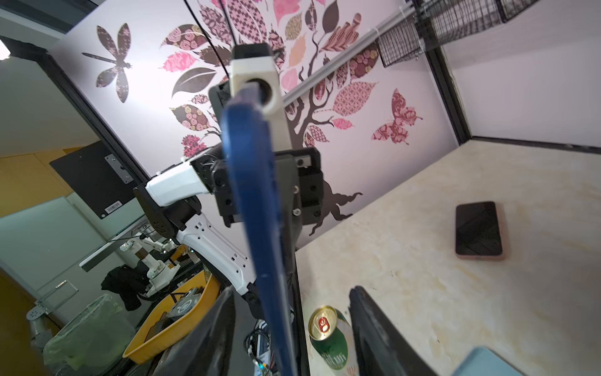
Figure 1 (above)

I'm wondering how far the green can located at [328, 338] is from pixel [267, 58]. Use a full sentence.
The direct distance between pixel [267, 58] and the green can located at [328, 338] works out to 354 millimetres.

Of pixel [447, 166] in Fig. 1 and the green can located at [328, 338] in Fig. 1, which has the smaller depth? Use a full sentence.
Between pixel [447, 166] in Fig. 1 and the green can located at [328, 338] in Fig. 1, the one closer to the camera is the green can located at [328, 338] in Fig. 1.

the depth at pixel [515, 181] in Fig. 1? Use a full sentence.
The camera's distance to pixel [515, 181] in Fig. 1 comes out to 487 millimetres.

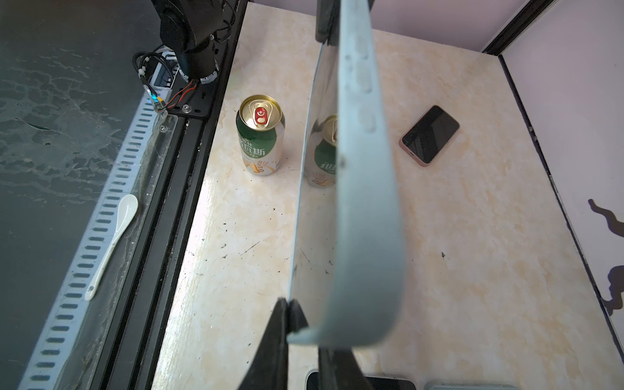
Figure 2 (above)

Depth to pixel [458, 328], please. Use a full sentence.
Pixel [458, 328] is at a depth of 330 millimetres.

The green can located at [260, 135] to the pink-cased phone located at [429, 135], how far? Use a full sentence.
The pink-cased phone located at [429, 135] lies at a distance from the green can located at [260, 135] of about 362 millimetres.

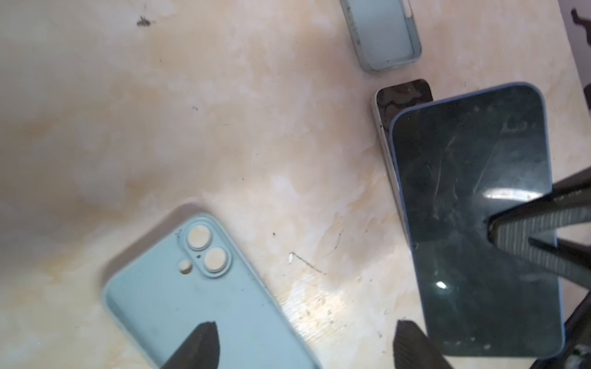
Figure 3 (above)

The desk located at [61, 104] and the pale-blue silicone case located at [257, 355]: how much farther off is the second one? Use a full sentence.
The pale-blue silicone case located at [257, 355] sits deeper in the scene than the desk located at [61, 104], by 39 millimetres.

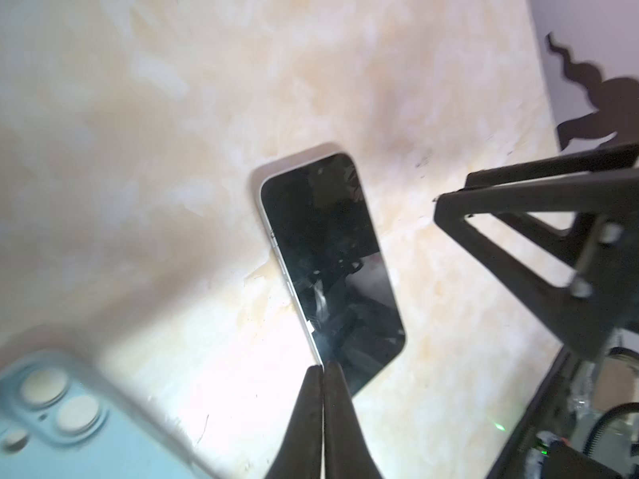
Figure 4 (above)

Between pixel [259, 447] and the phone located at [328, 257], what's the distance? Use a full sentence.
The segment joining pixel [259, 447] and the phone located at [328, 257] has a length of 111 millimetres.

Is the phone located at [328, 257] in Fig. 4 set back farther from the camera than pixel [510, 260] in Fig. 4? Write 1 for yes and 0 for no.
1

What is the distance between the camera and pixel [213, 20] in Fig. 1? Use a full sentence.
Seen from the camera, pixel [213, 20] in Fig. 1 lies at a depth of 634 millimetres.

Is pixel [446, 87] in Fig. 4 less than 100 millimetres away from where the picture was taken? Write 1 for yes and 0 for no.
0

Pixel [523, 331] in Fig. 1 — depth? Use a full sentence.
Pixel [523, 331] in Fig. 1 sits 290 millimetres from the camera.

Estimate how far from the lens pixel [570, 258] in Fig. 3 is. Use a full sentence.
The distance from the camera to pixel [570, 258] in Fig. 3 is 147 millimetres.

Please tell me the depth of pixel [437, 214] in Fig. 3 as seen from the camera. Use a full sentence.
Looking through the camera, pixel [437, 214] in Fig. 3 is about 166 millimetres away.

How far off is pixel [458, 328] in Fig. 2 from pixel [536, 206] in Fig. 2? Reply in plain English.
Straight-line distance, pixel [536, 206] in Fig. 2 to pixel [458, 328] in Fig. 2: 309 millimetres.

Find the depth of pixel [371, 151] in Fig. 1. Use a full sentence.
The camera's distance to pixel [371, 151] in Fig. 1 comes out to 785 millimetres.

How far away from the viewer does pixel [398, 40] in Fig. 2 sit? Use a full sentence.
Measured from the camera, pixel [398, 40] in Fig. 2 is 574 millimetres away.

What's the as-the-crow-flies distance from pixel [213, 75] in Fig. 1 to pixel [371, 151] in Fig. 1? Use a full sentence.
Measured in 3D, the distance from pixel [213, 75] in Fig. 1 to pixel [371, 151] in Fig. 1 is 598 millimetres.

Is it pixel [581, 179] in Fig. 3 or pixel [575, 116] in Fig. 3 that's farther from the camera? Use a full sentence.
Looking at pixel [581, 179] in Fig. 3 and pixel [575, 116] in Fig. 3, the one further back is pixel [575, 116] in Fig. 3.

